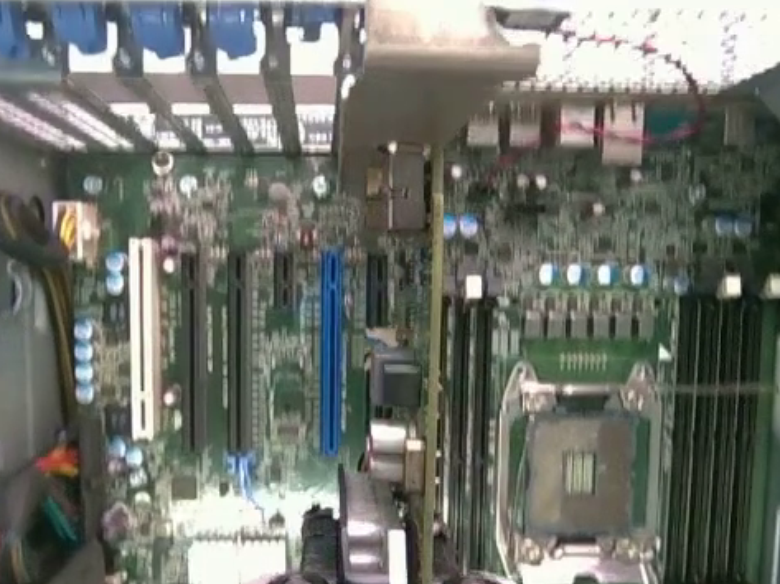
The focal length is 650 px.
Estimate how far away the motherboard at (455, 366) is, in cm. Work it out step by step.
Physical span ≈ 31.2 cm
Edge pixels: (76, 366), (765, 366)
Span in the image = 765 − 76 = 689 px
Distance from the camera = focal length × physical span / span in the image = 650 × 31.2 / 689 = 29.4 cm
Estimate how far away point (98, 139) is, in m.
0.258
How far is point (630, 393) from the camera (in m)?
0.296
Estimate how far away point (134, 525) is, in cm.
29.7
